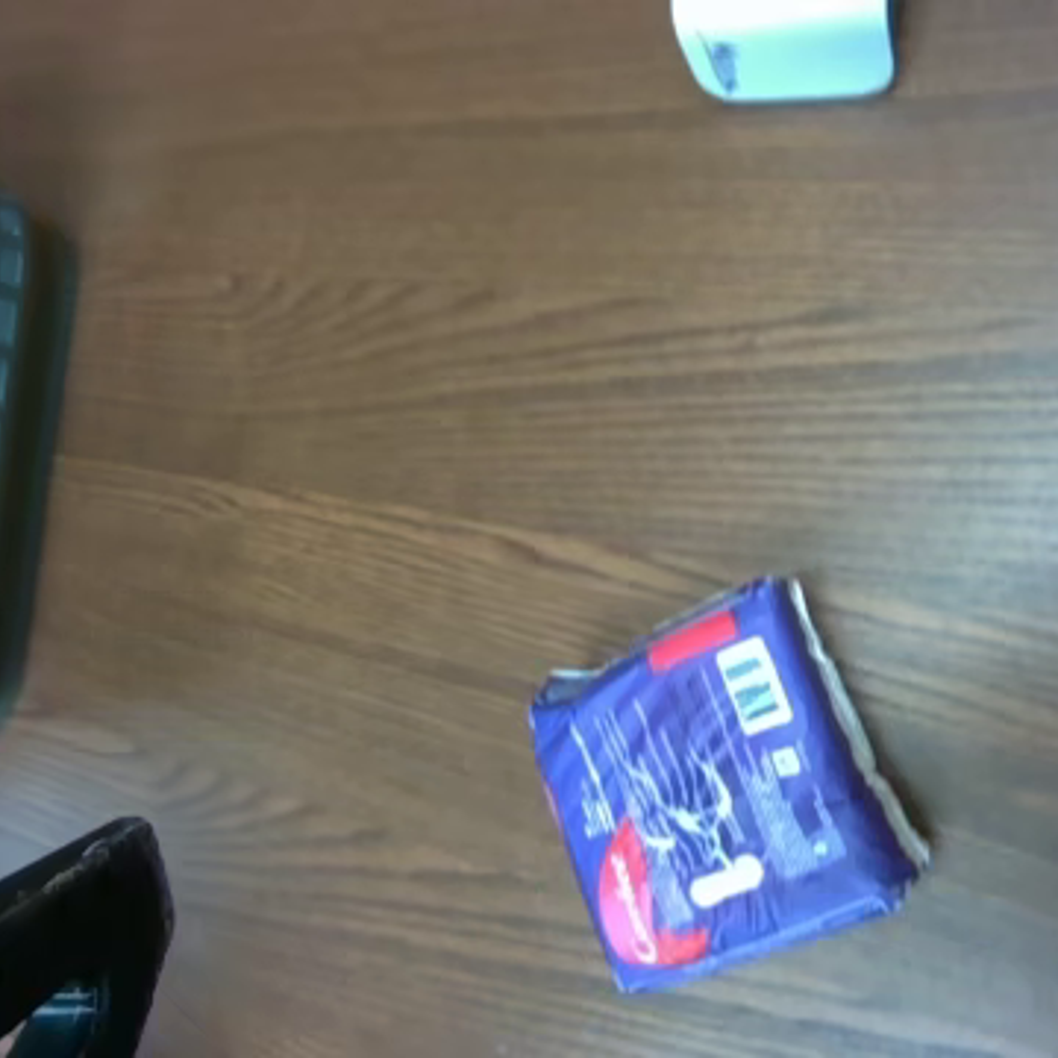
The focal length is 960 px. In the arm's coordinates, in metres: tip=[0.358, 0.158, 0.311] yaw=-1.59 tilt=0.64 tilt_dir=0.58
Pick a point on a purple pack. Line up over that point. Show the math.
Purple pack: pixel (742, 841)
Where the gripper would land: (923, 675)
Offset right in the image: about -0.060 m
Offset up in the image: about -0.059 m
Image right, in the arm's axes = (cos(yaw), sin(yaw)) = (cos(-1.59), sin(-1.59)) = (-0.019, -1.000)
Image up, in the arm's axes = (-sin(yaw), cos(yaw)) = (1.000, -0.019)
Move = offset right * image right + offset up * image up = -0.060 * (-0.019, -1.000) + (-0.059) * (1.000, -0.019) = (-0.058, 0.061) m
Target = tip + move = (0.358, 0.158) + (-0.058, 0.061) = (0.300, 0.219) m
Length of the move = sqrt((-0.058)^2 + 0.061^2) = 0.084 m
Already lined up (within 0.02 m)? 0.084 >= 0.02, so no
